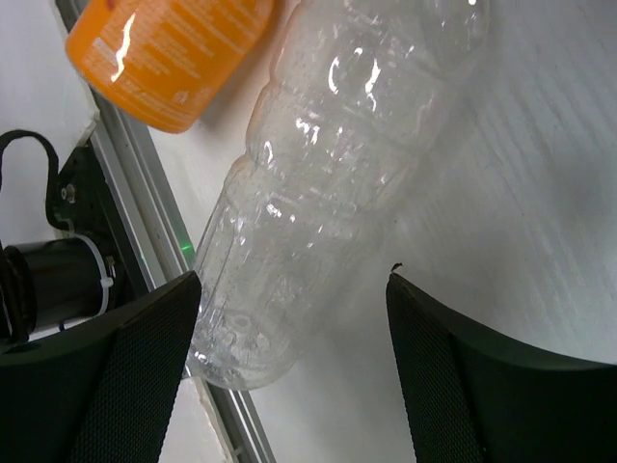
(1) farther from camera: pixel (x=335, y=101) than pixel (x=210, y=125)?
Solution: Nope
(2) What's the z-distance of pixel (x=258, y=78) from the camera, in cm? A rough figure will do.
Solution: About 19 centimetres from the camera.
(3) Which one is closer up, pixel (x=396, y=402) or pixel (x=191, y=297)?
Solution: I'd say pixel (x=191, y=297).
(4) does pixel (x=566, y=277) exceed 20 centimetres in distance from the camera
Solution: Nope
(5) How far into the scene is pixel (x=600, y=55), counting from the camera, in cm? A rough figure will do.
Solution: Depth: 11 centimetres.
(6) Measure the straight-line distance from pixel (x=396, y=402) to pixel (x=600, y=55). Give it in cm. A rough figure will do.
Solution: My estimate is 15 centimetres.
